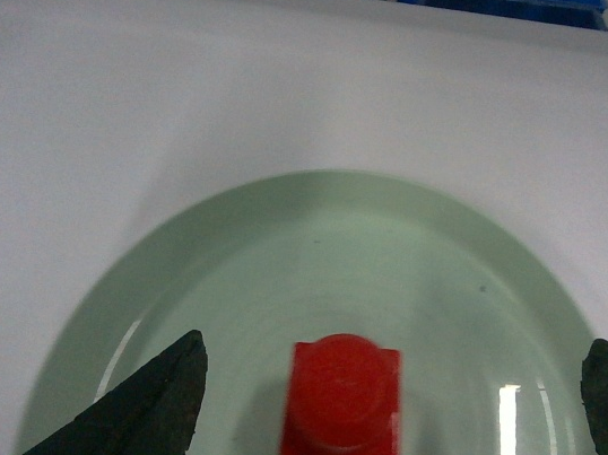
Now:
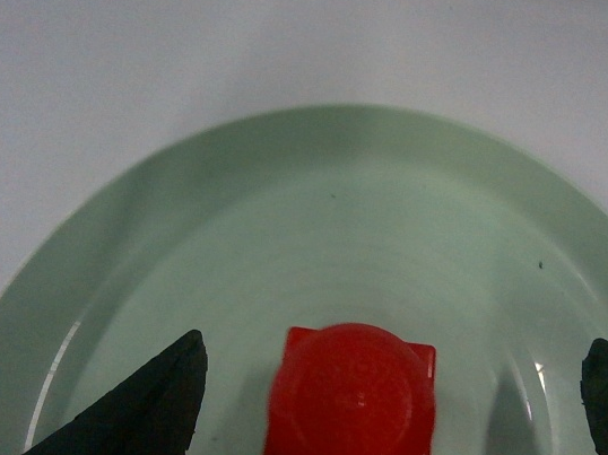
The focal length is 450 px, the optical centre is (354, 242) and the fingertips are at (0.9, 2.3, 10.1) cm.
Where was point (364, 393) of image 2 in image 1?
[350, 377]
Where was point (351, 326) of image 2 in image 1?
[339, 335]
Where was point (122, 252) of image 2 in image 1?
[148, 297]
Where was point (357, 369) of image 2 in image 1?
[345, 363]
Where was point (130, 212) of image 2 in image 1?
[153, 265]
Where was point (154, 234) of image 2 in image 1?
[172, 281]
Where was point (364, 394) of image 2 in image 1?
[350, 378]
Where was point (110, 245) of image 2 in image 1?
[138, 291]
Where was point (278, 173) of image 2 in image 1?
[269, 225]
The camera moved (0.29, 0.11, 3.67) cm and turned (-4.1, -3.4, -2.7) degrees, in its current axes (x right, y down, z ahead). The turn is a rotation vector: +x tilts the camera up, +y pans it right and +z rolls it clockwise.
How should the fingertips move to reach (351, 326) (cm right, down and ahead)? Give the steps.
Match in image 1: (339, 335)
Lens distortion: small
With the camera's turn undone = (339, 335) rotated by (4.1, 3.4, 2.7) degrees = (362, 302)
Disparity in y = 302 − 326 = -24 px
Pixels from centre = 302 − 242 = 60 px
Depth = (focal length × move down − pixels from centre × move ahead) / disparity = (450 × 0.11 − 60 × 3.67) / (-24) = (49.5 − 220.2) / (-24) = -170.7 / (-24) = 7.1 cm
Right of the camera = (x − centre x) × depth / focal length = (351 − 354) × 7.1 / 450 = 0.0 cm
Down from the camera = (y − centre y) × depth / focal length = (326 − 242) × 7.1 / 450 = 1.3 cm
Offset = (right, down, depth) − fingertips = (0.0, 1.3, 7.1) − (0.9, 2.3, 10.1) = (-0.9, -1.0, -3.0) cm
Would the fingertips close on that exact spot? no
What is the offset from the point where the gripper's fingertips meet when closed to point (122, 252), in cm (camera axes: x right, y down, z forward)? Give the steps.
Match in image 1: (148, 297)
Lens distortion: small
With the camera's turn undone = (148, 297) rotated by (4.1, 3.4, 2.7) degrees = (179, 255)
Disparity in x = 179 − 122 = 57 px
Pixels from centre = 179 − 354 = -175 px
Depth = (focal length × move right − pixels from centre × move ahead) / disparity = (450 × 0.29 − (-175) × 3.67) / 57 = (130.5 − (-642.25)) / 57 = 772.75 / 57 = 13.6 cm
Right of the camera = (x − centre x) × depth / focal length = (122 − 354) × 13.6 / 450 = -7.0 cm
Down from the camera = (y − centre y) × depth / focal length = (252 − 242) × 13.6 / 450 = 0.3 cm
Offset = (right, down, depth) − fingertips = (-7.0, 0.3, 13.6) − (0.9, 2.3, 10.1) = (-7.9, -2.0, 3.5) cm
Would the fingertips close on that exact spot? no
